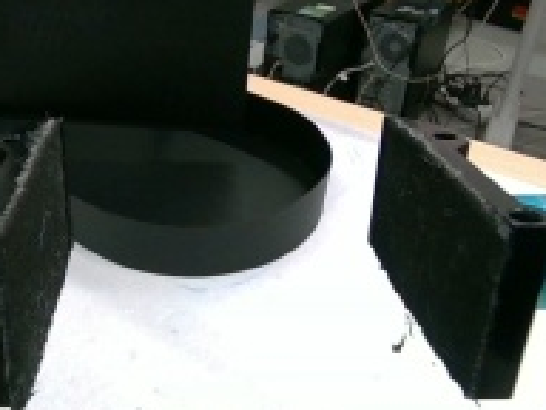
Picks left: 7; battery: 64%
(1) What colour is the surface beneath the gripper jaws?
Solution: The surface is white.
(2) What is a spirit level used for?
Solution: A spirit level is used to check whether a surface is perfectly horizontal or vertical.
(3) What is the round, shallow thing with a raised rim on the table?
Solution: It looks like a round tray or shallow pan.
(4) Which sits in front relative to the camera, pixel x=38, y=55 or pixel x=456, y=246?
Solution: pixel x=456, y=246
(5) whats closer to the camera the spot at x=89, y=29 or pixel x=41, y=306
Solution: pixel x=41, y=306
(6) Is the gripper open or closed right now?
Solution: The gripper is open, with a wide gap between its two jaws.
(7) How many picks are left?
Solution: There are 7 picks left.
